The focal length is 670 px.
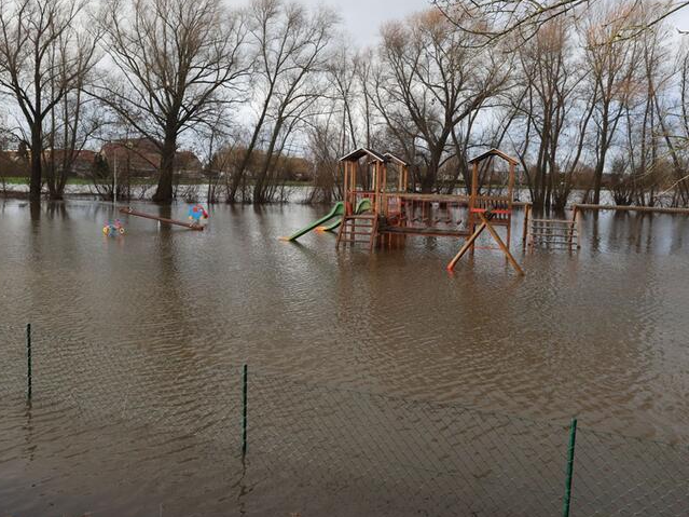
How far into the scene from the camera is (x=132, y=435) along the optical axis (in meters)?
5.47

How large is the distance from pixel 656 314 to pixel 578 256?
850 centimetres

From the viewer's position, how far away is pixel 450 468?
5.23 metres

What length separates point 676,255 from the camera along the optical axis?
2079 cm

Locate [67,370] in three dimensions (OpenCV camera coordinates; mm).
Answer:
(-2910, 1179, 6914)

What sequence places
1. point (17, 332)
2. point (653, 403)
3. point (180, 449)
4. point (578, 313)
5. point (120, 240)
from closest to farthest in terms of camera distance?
point (180, 449) → point (653, 403) → point (17, 332) → point (578, 313) → point (120, 240)

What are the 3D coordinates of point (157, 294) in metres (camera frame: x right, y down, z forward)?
(-3.25, 0.62, 11.55)

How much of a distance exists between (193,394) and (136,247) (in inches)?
499

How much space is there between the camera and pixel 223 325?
9424 mm

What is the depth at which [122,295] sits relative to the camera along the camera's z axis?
11.3 m

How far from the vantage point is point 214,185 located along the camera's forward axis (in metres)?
49.8

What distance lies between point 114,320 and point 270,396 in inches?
152

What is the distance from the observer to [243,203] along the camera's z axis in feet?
158

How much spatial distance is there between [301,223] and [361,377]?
2313 cm

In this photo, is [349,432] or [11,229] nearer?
[349,432]

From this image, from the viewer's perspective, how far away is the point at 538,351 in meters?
8.78

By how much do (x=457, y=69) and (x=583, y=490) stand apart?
3430cm

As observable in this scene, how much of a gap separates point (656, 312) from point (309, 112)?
131 ft

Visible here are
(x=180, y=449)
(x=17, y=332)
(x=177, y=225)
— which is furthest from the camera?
(x=177, y=225)

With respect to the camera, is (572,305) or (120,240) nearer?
(572,305)

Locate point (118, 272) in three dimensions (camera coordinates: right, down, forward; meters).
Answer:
(-4.70, 0.29, 13.72)

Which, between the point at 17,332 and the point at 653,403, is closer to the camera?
the point at 653,403

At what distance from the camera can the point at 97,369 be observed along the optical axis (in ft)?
23.1
